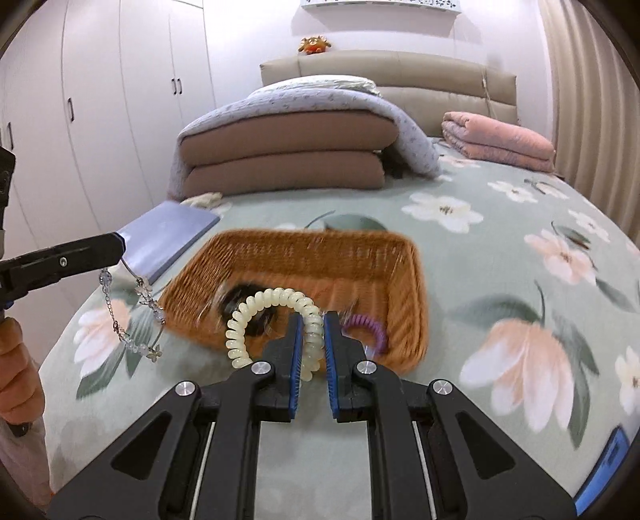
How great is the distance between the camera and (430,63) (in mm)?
1125

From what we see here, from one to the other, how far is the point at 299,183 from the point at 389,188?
0.245 metres

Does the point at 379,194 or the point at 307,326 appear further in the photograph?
the point at 379,194

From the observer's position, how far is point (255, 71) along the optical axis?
152.0cm

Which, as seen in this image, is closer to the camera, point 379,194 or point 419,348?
point 419,348

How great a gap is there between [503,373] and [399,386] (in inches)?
9.05

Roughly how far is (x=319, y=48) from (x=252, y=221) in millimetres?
1593

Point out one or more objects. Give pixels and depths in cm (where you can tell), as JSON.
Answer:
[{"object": "cream coil hair tie", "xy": [260, 315]}, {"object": "pink blanket", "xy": [496, 140], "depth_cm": 84.7}, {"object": "purple coil tie", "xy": [366, 326]}, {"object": "purple book", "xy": [168, 232], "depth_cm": 47.5}, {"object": "brown wicker basket", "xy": [320, 256], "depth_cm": 33.6}]

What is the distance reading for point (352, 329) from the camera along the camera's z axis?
10.05 inches

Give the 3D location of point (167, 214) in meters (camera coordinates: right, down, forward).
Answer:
(-0.353, -0.101, 0.523)

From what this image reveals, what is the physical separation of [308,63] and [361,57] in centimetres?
35.7

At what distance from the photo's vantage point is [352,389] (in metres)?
0.073

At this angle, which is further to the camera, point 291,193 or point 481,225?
point 291,193

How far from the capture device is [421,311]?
20.4cm

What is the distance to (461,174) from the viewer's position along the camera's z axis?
73.5cm

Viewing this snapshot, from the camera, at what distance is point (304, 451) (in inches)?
6.48

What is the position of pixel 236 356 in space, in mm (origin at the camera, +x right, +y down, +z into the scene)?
(-37, 50, 111)

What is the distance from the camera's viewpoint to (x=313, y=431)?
18.0cm
